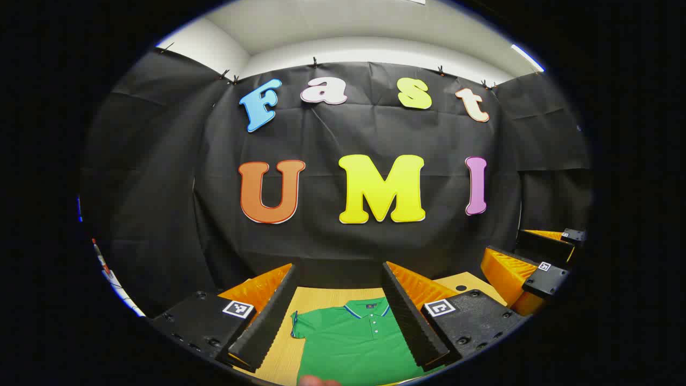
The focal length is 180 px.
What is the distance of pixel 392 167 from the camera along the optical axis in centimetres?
67.3

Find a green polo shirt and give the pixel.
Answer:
(354, 338)

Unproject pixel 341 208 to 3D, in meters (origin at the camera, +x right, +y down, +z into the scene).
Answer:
(-0.006, 0.066, 0.659)

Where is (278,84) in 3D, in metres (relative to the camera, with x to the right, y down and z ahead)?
(-0.348, -0.669, 0.711)

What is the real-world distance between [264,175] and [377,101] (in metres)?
0.638

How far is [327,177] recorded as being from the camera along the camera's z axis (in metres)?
0.670

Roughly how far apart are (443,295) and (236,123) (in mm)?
989

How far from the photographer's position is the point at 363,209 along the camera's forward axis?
659 mm

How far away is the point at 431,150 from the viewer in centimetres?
68.1

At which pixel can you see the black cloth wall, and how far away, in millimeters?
[375, 252], 645 millimeters

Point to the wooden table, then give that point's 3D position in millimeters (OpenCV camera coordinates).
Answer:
[316,298], at (-105, 474, 561)

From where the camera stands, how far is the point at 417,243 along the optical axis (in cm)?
64.9

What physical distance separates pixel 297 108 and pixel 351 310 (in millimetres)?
959

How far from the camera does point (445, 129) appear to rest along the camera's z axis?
684 mm

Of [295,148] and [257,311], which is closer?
[257,311]

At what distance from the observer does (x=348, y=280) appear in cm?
63.8

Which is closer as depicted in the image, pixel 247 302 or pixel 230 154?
pixel 247 302

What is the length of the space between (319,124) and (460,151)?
659mm

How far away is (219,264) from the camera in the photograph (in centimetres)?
61.5
